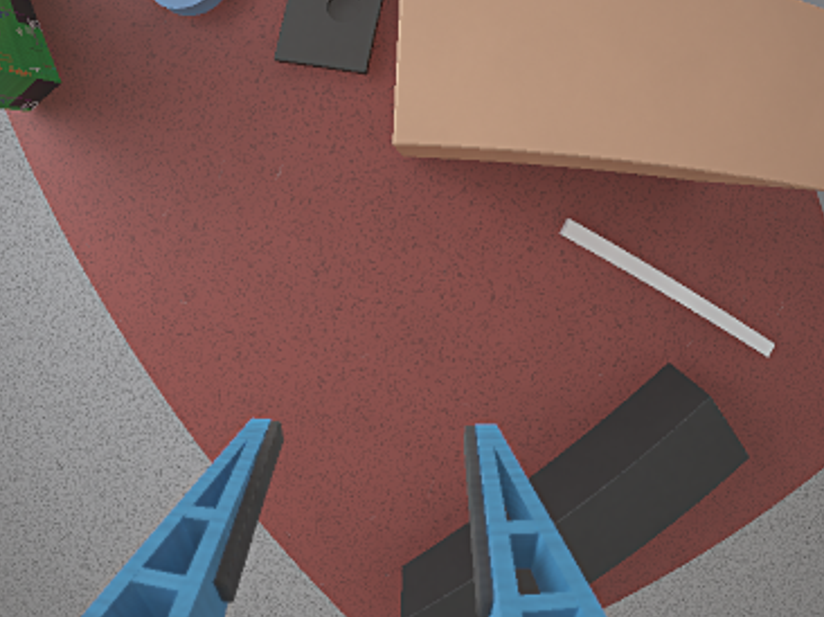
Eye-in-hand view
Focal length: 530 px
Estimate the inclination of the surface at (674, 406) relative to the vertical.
about 0 degrees
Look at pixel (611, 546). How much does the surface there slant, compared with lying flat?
about 0 degrees
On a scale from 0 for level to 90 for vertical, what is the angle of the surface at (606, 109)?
about 0 degrees
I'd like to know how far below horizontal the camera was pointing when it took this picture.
about 76 degrees
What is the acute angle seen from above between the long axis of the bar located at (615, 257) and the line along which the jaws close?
about 26 degrees
